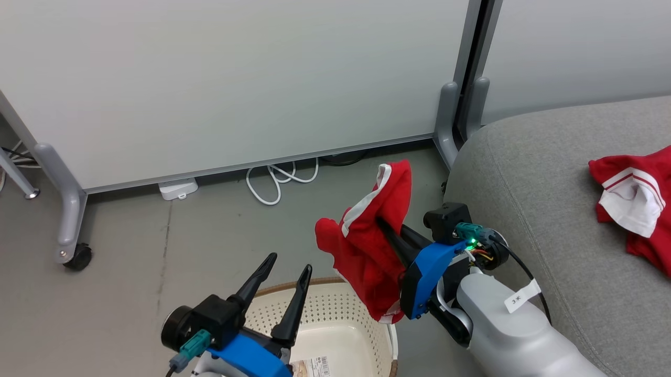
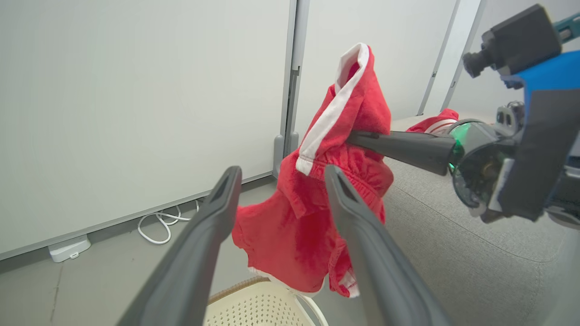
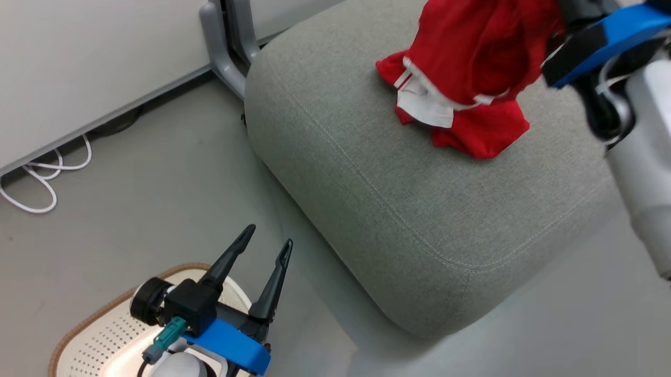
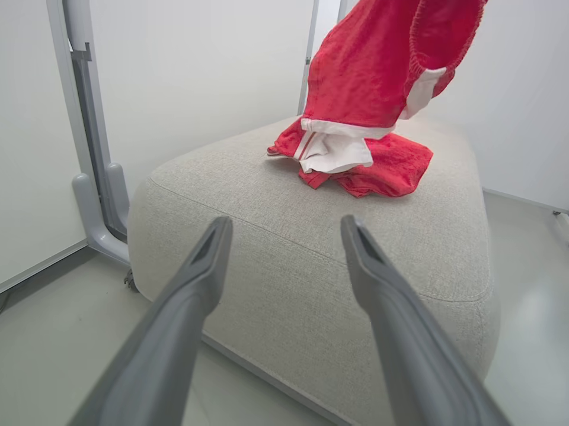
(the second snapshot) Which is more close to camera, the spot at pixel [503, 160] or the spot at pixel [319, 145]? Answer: spot at pixel [503, 160]
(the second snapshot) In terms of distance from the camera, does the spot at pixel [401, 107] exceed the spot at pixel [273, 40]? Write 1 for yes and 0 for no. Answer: 1
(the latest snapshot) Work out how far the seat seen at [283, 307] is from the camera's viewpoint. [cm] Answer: 36.0
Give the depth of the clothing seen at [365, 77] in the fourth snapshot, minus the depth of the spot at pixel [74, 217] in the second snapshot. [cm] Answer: -23.5
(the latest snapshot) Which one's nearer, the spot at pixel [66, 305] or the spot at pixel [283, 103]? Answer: spot at pixel [66, 305]
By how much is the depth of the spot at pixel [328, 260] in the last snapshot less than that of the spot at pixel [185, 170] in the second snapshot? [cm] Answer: 38.2
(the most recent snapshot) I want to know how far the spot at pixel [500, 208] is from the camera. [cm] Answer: 124.1
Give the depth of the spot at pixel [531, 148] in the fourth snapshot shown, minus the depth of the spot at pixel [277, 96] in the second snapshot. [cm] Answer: 31.3
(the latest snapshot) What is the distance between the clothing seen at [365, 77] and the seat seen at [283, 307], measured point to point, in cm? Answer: 29.9
